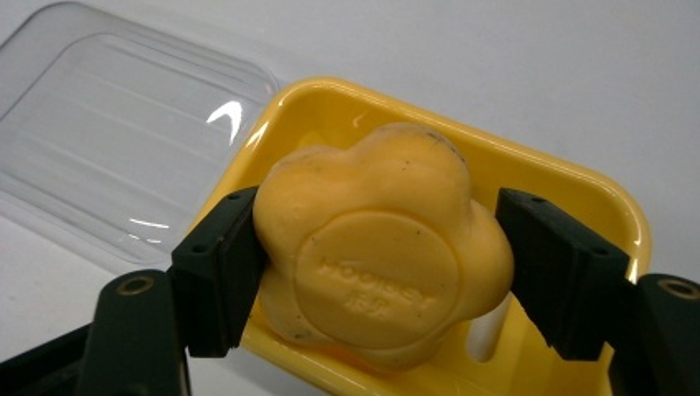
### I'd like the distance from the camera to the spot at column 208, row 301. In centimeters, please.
about 6.7 centimetres

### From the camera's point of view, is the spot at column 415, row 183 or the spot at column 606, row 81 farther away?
the spot at column 606, row 81

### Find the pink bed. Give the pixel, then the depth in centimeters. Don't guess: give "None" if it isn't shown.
None

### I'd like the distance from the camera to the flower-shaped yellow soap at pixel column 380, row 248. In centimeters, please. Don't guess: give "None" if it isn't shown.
about 7.2 centimetres

